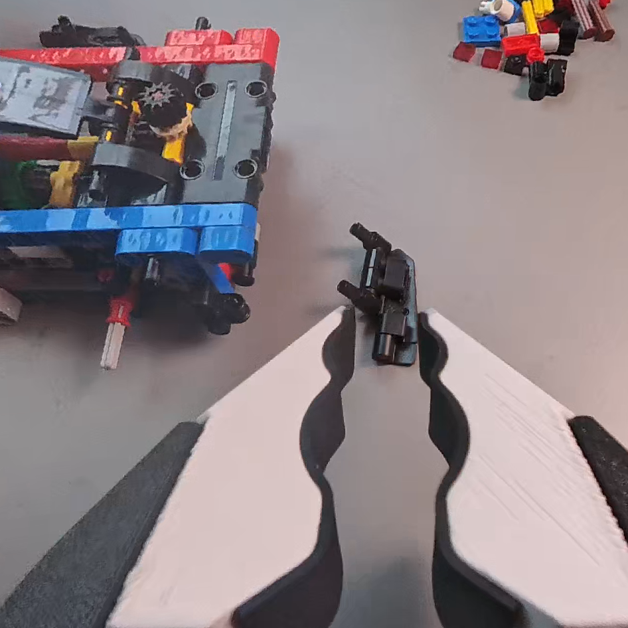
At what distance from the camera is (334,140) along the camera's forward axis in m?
0.235

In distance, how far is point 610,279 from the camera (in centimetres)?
18.4

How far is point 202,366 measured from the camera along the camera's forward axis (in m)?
0.195

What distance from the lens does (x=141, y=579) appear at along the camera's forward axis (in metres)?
0.069

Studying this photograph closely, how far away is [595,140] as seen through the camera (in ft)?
0.704

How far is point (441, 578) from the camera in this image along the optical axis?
7.0 cm

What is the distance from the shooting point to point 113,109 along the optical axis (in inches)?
7.00

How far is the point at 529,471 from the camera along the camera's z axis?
0.078 m

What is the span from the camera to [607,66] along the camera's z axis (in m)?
0.232
